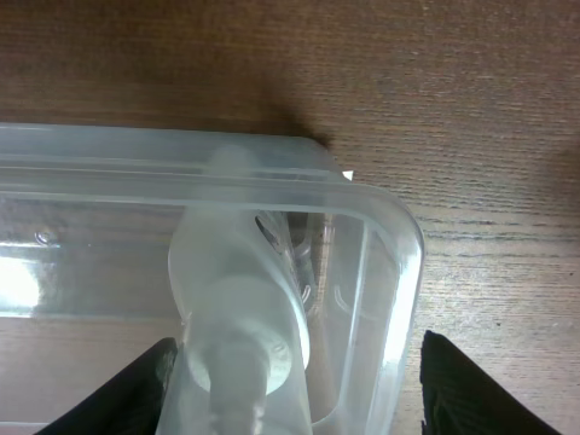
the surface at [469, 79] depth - 7.1 in.
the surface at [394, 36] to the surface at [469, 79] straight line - 1.6 in.
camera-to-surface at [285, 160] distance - 7.0 in.
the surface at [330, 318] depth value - 9.1 in.
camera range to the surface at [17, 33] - 6.6 in.
